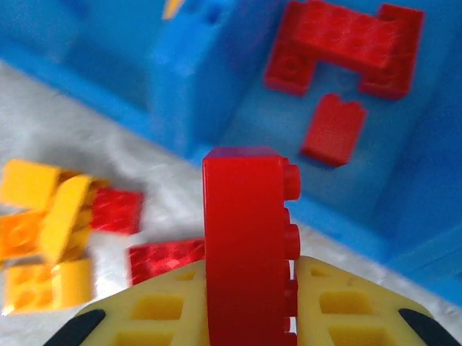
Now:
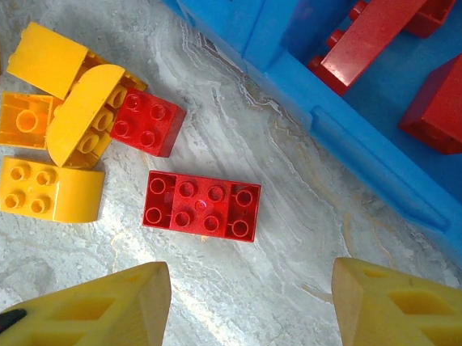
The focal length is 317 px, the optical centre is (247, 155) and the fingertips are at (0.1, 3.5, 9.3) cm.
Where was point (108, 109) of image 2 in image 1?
[83, 209]
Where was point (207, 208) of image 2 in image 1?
[176, 265]
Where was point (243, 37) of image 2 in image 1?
[165, 138]
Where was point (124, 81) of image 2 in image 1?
[90, 184]
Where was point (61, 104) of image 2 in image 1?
[45, 215]
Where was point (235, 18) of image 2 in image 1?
[156, 126]
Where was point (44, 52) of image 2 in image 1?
[24, 180]
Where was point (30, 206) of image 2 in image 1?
[36, 302]
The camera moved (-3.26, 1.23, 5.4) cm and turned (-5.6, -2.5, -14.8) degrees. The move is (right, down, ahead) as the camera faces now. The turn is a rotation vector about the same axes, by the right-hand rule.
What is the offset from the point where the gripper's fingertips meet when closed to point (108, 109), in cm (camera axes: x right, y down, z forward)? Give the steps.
Match in image 1: (83, 209)
Lens distortion: small
With the camera's turn undone = (83, 209) rotated by (5.6, 2.5, 14.8) degrees = (97, 136)
Disparity in y = 136 − 109 = 27 px
Pixels from centre = 136 − 155 = -19 px
Depth = (focal length × move down − pixels from centre × move ahead) / disparity = (317 × 1.23 − (-19) × 5.4) / 27 = (389.91 − (-102.6)) / 27 = 492.51 / 27 = 18.2 cm
Right of the camera = (x − centre x) × depth / focal length = (108 − 247) × 18.2 / 317 = -8.0 cm
Down from the camera = (y − centre y) × depth / focal length = (109 − 155) × 18.2 / 317 = -2.6 cm
From the fingertips = (right, down, depth) − fingertips = (-8.0, -2.6, 18.2) − (0.1, 3.5, 9.3) = (-8.1, -6.1, 8.9) cm
If I closed now, would that point be between the fingertips? no
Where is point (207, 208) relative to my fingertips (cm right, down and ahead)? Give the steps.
Match in image 1: (176, 265)
Lens distortion: small
With the camera's turn undone = (176, 265) rotated by (5.6, 2.5, 14.8) degrees = (171, 212)
Disparity in x = 171 − 207 = -36 px
Pixels from centre = 171 − 247 = -76 px
Depth = (focal length × move right − pixels from centre × move ahead) / disparity = (317 × (-3.26) − (-76) × 5.4) / (-36) = (-1033.42 − (-410.4)) / (-36) = -623.02 / (-36) = 17.3 cm
Right of the camera = (x − centre x) × depth / focal length = (207 − 247) × 17.3 / 317 = -2.2 cm
Down from the camera = (y − centre y) × depth / focal length = (208 − 155) × 17.3 / 317 = 2.9 cm
From the fingertips = (right, down, depth) − fingertips = (-2.2, 2.9, 17.3) − (0.1, 3.5, 9.3) = (-2.3, -0.6, 8.0) cm
If I closed now, would that point be between the fingertips? no
